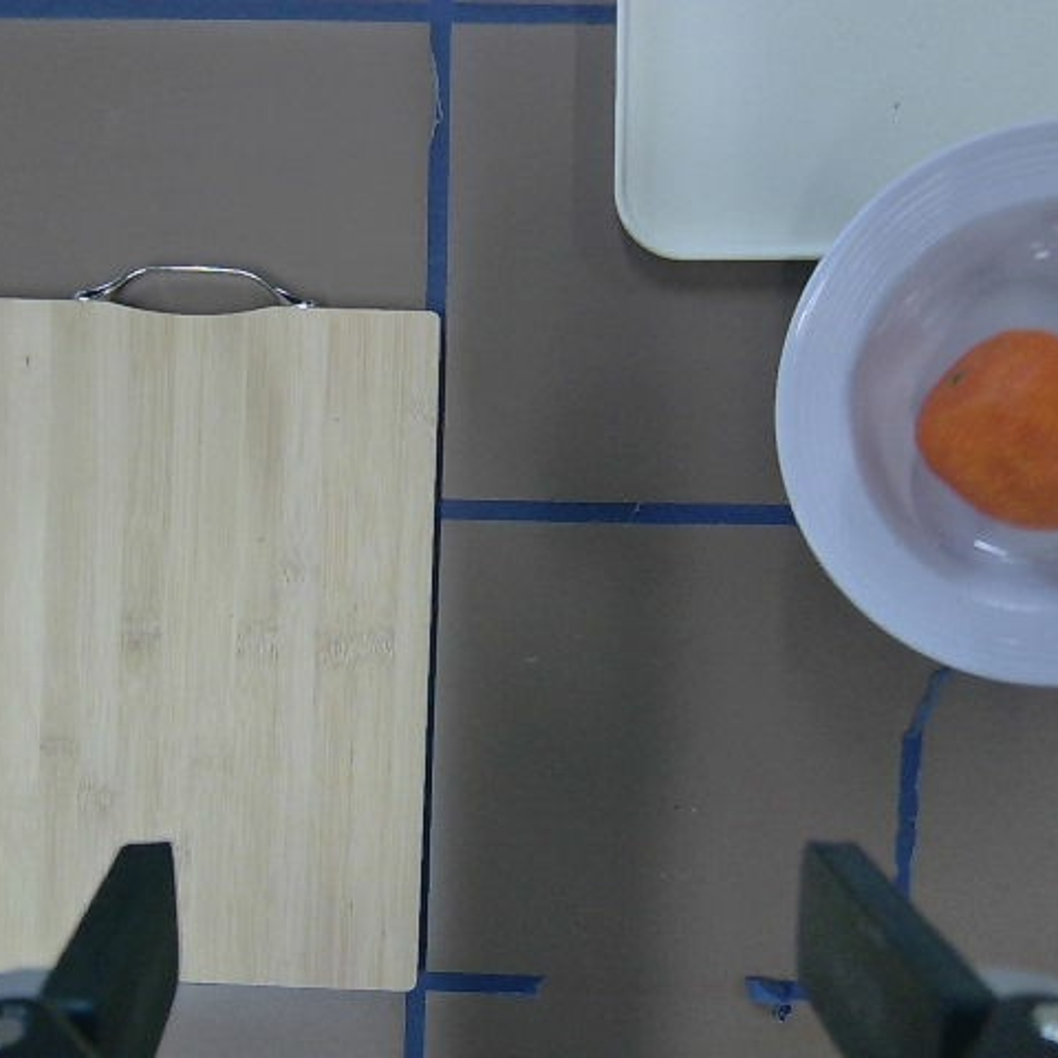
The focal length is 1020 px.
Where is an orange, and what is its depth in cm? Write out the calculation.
Location: (999, 419)
Edge pixels: (998, 336), (998, 519)
Size in the image = 519 - 336 = 183 px
Real size ≈ 7.3 cm
Depth = focal length × real size / size in the image = 1020 × 7.3 / 183 = 40.7 cm
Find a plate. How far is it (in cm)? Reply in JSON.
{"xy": [959, 254], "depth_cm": 39.9}
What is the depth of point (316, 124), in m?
0.495
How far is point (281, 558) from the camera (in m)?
0.495
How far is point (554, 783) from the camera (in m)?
0.507
